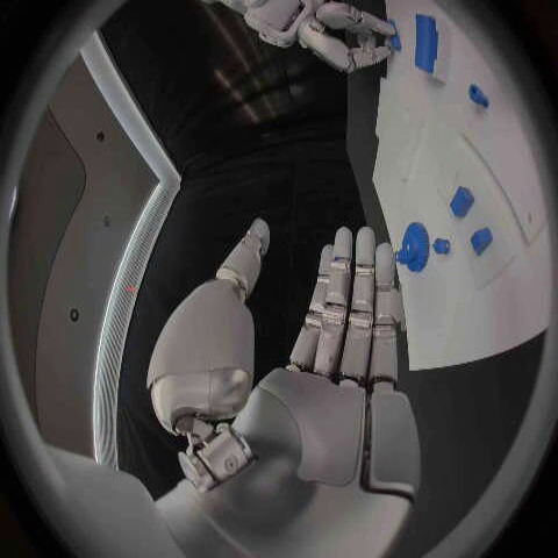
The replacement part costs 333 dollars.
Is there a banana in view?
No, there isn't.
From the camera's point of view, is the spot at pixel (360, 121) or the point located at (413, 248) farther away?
spot at pixel (360, 121)
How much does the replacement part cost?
333 dollars
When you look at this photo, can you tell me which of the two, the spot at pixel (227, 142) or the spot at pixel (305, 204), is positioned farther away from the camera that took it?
spot at pixel (227, 142)
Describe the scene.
A grey robotic hand with its fingers extended fills the lower middle of a round, fisheye-like view, and another robotic hand is at the top. Several blue parts lie on a white surface to the right. Black material and a grey panel with a bright strip are on the left.
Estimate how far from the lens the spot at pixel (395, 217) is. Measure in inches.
10.1
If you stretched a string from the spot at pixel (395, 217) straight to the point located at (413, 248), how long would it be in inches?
3.9
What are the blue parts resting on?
They are resting on a white, flat surface.
